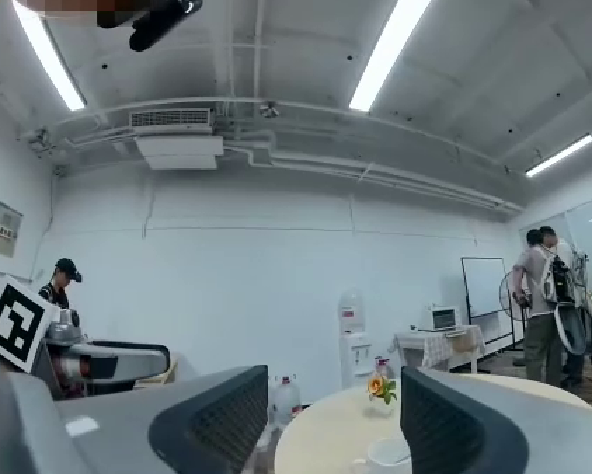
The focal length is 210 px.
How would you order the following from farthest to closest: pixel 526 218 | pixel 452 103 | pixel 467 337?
1. pixel 526 218
2. pixel 452 103
3. pixel 467 337

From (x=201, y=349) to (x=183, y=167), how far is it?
2.115 metres

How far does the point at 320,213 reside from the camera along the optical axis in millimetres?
2743

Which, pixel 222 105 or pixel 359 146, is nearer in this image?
pixel 222 105

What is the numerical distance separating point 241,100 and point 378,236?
223.5cm

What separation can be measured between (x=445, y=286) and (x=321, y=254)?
1965 mm

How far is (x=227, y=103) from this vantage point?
6.909 feet

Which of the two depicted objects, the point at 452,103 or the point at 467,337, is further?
the point at 452,103

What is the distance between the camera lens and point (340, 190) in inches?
114.81

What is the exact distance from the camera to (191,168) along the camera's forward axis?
256.7 cm

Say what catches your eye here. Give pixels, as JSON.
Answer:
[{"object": "cup", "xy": [385, 467]}]

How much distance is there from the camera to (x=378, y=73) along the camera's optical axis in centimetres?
136.9

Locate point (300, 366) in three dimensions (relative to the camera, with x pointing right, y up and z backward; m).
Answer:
(0.014, -1.410, -2.064)

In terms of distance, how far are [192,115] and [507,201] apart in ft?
16.117

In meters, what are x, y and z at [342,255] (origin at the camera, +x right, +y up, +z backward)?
(0.579, -0.231, -2.572)

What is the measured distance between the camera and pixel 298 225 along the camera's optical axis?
8.689 ft

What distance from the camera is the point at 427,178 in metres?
2.506

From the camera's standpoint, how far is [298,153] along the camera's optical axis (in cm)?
229.4
